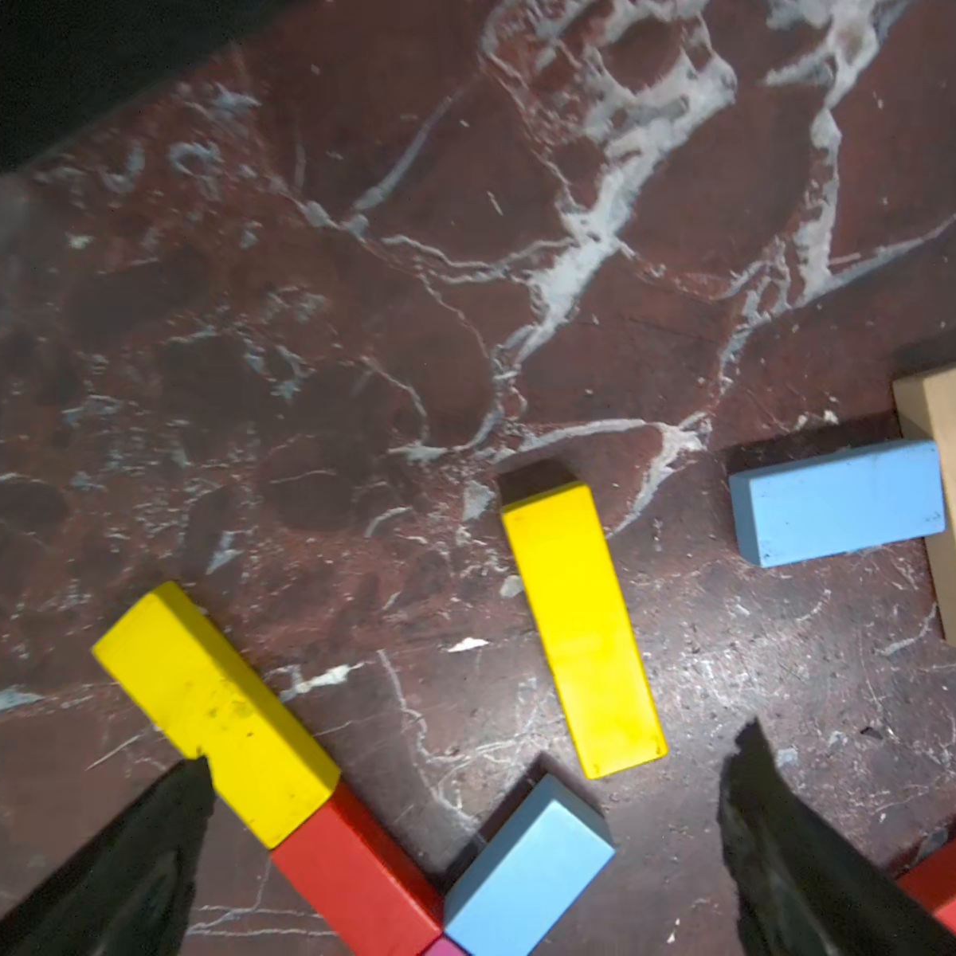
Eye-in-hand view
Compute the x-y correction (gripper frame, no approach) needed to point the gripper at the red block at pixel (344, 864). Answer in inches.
left by 2, down by 4
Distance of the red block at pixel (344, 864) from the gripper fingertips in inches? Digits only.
5
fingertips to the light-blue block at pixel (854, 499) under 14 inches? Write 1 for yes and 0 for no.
1
